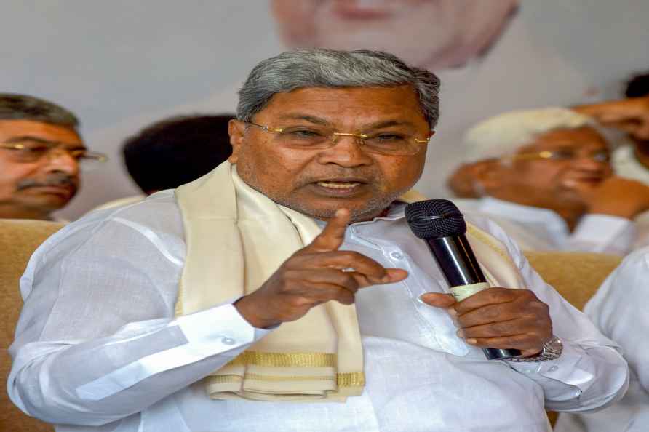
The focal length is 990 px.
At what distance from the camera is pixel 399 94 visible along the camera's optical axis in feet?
9.12

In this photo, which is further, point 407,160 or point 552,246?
point 552,246

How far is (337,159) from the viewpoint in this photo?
2.62 meters

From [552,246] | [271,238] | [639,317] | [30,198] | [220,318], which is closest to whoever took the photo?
[220,318]

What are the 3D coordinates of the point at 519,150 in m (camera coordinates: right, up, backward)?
(1.13, 0.38, -5.75)

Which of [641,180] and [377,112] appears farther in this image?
[641,180]

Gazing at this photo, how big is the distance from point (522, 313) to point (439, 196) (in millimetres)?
3211

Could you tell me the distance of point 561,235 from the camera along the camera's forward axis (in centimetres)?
562

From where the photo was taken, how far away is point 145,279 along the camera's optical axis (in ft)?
7.66

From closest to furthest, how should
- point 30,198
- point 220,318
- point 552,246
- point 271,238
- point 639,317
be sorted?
point 220,318 < point 271,238 < point 639,317 < point 30,198 < point 552,246

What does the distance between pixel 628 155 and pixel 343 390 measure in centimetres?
413

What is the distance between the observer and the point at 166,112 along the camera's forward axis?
5016mm

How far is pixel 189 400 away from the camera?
90.4 inches

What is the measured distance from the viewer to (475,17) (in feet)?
18.8

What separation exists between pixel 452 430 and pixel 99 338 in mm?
863

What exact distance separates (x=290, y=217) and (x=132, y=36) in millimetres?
2609

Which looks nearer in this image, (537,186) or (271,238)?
(271,238)

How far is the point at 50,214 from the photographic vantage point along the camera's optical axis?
458 centimetres

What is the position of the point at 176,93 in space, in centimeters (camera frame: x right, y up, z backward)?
(-75, 62, -504)

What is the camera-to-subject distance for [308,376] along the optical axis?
89.7 inches

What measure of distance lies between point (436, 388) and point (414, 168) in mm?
673

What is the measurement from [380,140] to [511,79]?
3.28 meters

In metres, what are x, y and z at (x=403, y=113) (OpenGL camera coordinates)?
(0.22, 0.29, -2.77)
